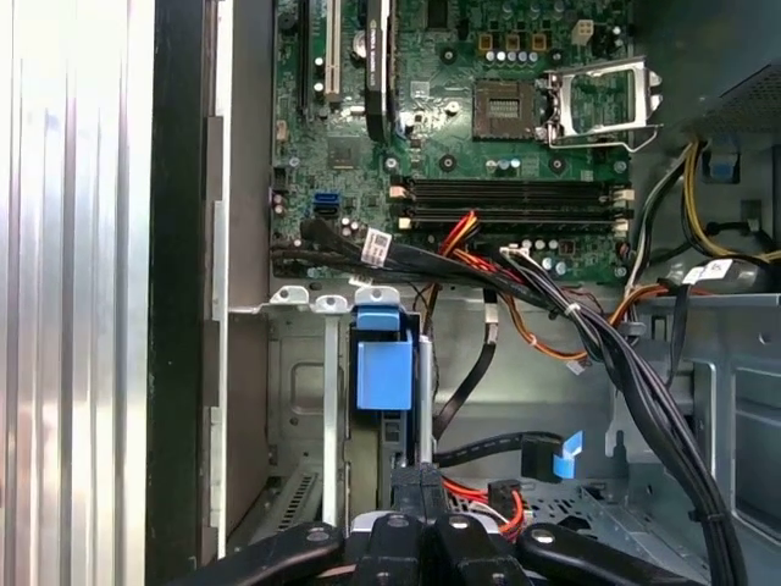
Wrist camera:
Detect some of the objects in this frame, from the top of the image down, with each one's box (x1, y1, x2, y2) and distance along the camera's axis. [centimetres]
1. green motherboard: [271, 0, 630, 283], 33.2 cm
2. black ram slot: [298, 0, 311, 117], 32.3 cm
3. metal cpu socket bracket: [539, 56, 663, 153], 32.6 cm
4. black ram slot: [406, 179, 609, 205], 32.4 cm
5. black ram slot: [412, 190, 608, 208], 32.4 cm
6. black ram slot: [409, 208, 621, 226], 32.0 cm
7. orange wire: [441, 211, 477, 256], 26.7 cm
8. black cable bundle: [301, 220, 747, 586], 22.7 cm
9. orange wire: [453, 250, 524, 283], 27.8 cm
10. orange wire: [502, 286, 668, 360], 30.6 cm
11. black cable bundle: [432, 289, 498, 441], 29.0 cm
12. black cable bundle: [434, 431, 563, 469], 22.6 cm
13. black power connector: [521, 435, 563, 483], 16.4 cm
14. black power connector: [488, 480, 521, 519], 20.9 cm

